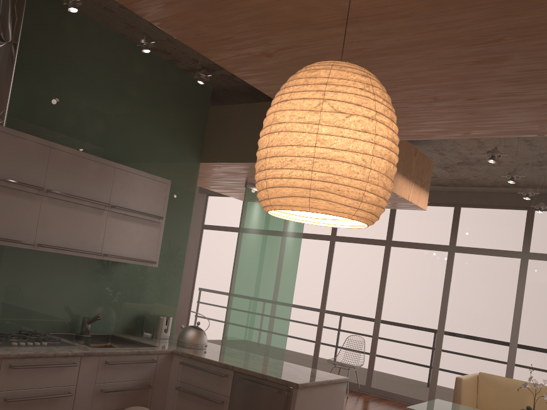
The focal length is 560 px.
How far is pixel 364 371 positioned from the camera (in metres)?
8.78

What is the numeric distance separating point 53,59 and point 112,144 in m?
0.79

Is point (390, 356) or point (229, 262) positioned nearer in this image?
point (390, 356)

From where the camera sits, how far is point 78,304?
14.6ft

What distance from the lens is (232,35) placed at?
2.98m

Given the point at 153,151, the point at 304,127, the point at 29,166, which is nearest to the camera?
the point at 304,127

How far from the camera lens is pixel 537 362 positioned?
24.5 feet

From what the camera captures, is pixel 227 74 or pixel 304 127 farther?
pixel 227 74

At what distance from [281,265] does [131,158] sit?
2688 millimetres

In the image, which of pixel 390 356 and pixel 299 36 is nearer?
pixel 299 36

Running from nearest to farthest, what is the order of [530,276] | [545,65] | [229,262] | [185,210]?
[545,65] → [185,210] → [530,276] → [229,262]

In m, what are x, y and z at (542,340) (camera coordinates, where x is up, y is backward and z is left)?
(-1.84, -7.47, -3.65)

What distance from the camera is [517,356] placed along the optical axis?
7606mm

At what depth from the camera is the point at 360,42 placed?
9.32ft

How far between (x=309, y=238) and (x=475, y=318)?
123 inches

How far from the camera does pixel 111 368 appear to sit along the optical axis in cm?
386

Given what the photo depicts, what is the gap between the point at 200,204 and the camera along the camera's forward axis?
453 inches

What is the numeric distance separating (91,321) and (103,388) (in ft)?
2.36

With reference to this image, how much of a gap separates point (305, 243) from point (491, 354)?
3.59 meters

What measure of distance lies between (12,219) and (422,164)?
4.29 metres

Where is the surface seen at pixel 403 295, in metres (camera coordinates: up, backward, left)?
(-1.42, -8.69, -2.05)

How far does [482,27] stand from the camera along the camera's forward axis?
2526mm

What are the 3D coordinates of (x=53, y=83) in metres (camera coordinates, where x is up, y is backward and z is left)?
(0.91, -4.24, 1.65)
